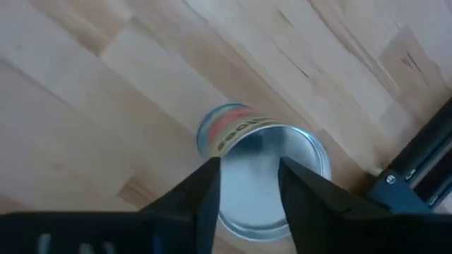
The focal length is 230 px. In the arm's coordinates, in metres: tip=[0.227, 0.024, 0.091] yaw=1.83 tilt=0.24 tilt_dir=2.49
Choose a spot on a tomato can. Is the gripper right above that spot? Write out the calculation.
Tomato can: pixel (265, 176)
Going straight down, the gripper lands at: (242, 157)
Gap right in the picture ~ 0.013 m
Gap up in the picture ~ -0.012 m
Picture right, in the arm's axes = (cos(yaw), sin(yaw)) = (cos(1.83), sin(1.83)) = (-0.256, 0.967)
Picture up, in the arm's axes = (-sin(yaw), cos(yaw)) = (-0.967, -0.256)
Move = gap right * picture right + gap up * picture up = 0.013 * (-0.256, 0.967) + (-0.012) * (-0.967, -0.256) = (0.008, 0.016) m
Goal = tip + move = (0.227, 0.024) + (0.008, 0.016) = (0.235, 0.040) m
Distance to move = sqrt(0.008**2 + 0.016**2) = 0.018 m
Lined up (within 0.02 m)? 0.018 < 0.02, so yes
